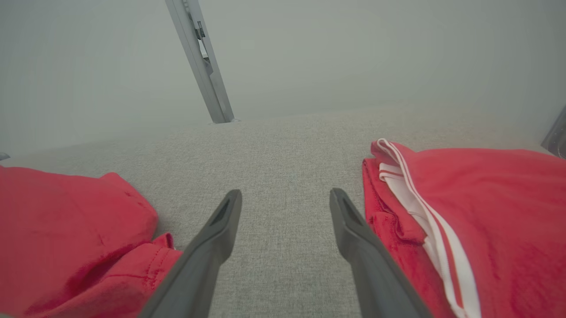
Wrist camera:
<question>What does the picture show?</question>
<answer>A robot gripper's two dark fingers reach over a grey fabric-like surface with red cloth items on the left and right, and a metal post stands behind.</answer>
<question>Guess how far the striped garment at (477,212) is from the lens. In centimeters, please. Format: JSON</question>
<answer>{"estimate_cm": 14.8}</answer>
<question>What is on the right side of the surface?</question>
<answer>Red cloth with white stripes</answer>
